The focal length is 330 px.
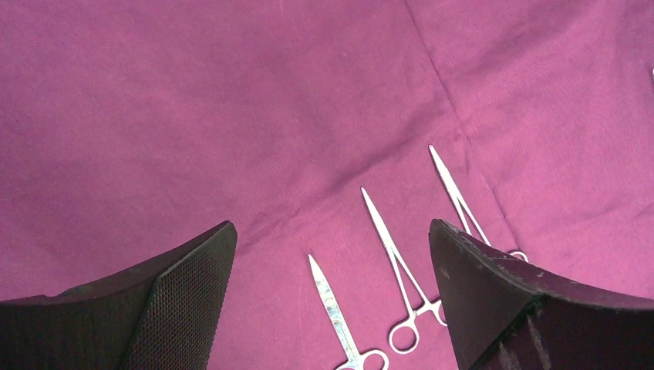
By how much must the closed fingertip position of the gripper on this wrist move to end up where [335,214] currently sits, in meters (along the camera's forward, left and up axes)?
(0.119, -0.002, -0.005)

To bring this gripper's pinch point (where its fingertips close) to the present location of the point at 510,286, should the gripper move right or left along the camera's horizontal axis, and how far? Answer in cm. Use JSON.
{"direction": "right", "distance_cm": 4.3}

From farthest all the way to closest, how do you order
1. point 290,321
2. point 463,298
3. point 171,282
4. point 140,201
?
point 290,321, point 140,201, point 463,298, point 171,282

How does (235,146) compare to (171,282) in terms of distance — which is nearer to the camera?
(171,282)

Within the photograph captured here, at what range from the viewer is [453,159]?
11.15 inches

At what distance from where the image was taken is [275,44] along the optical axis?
0.241 m

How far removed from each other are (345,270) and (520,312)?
20.7cm

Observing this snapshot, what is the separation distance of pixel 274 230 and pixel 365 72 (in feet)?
0.463

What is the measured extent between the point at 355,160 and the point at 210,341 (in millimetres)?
177

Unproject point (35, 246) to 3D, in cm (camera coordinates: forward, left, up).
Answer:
(22.6, 20.4, -4.2)

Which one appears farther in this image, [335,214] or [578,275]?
[578,275]

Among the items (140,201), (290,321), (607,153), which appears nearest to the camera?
(140,201)

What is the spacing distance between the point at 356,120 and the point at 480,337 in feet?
0.629

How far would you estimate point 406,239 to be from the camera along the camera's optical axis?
285 mm

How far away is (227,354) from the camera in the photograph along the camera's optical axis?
265 mm

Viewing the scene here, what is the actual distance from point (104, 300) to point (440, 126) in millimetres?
261

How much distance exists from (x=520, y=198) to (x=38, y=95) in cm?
38.2

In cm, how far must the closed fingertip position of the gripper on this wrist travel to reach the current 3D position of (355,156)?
12.5

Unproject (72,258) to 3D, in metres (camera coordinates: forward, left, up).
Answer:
(0.232, 0.183, -0.052)

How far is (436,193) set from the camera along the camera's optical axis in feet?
0.934

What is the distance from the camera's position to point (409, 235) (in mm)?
285

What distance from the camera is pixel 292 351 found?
0.277 metres

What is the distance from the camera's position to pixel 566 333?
0.062 meters

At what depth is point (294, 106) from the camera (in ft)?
0.821

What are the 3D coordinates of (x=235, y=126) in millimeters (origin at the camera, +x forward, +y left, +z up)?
(244, 71, 43)

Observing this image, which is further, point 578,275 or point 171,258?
point 578,275

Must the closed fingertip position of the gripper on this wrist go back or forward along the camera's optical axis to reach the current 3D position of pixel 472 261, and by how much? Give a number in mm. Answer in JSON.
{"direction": "back", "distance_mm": 47}
